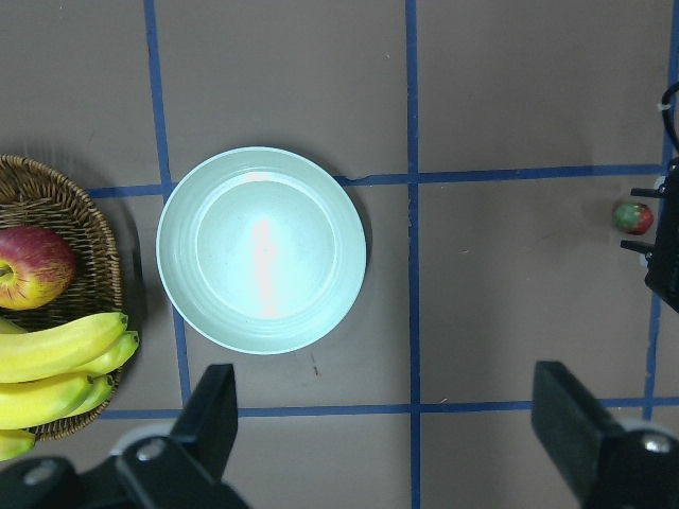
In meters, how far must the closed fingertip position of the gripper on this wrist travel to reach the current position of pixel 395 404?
0.378

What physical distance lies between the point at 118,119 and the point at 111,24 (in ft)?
0.278

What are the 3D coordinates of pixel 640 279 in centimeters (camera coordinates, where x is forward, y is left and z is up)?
(48.8, -28.8, -2.6)

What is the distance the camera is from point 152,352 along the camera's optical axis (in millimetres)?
512

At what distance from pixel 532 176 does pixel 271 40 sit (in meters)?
0.275

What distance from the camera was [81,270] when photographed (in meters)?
0.489

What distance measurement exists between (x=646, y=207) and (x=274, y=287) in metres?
0.366

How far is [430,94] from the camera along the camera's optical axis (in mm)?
461

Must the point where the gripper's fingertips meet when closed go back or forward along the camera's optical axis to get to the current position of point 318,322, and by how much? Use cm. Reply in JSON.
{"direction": "forward", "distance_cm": 32.5}

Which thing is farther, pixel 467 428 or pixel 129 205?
pixel 467 428

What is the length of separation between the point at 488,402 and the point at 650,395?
167mm

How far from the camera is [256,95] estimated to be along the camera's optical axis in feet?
1.523

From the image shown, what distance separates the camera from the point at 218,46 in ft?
1.501

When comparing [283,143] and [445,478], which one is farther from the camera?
[445,478]

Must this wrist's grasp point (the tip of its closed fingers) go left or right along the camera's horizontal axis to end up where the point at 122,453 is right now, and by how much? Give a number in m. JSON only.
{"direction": "left", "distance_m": 0.057}

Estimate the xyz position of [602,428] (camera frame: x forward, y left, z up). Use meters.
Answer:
(0.108, -0.055, -0.039)

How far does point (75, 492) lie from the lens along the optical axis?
94mm

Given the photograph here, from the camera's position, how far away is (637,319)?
49.6 cm

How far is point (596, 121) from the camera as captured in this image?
1.517 feet

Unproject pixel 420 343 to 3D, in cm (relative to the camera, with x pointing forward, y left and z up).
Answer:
(50.4, -7.4, -9.2)

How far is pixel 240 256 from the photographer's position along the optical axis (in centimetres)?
48.4

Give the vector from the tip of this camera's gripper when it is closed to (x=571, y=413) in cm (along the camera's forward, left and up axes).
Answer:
(-4.0, -4.2, 0.0)

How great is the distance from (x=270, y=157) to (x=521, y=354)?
317 millimetres

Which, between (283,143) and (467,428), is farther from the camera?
(467,428)

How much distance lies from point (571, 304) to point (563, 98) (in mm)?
200
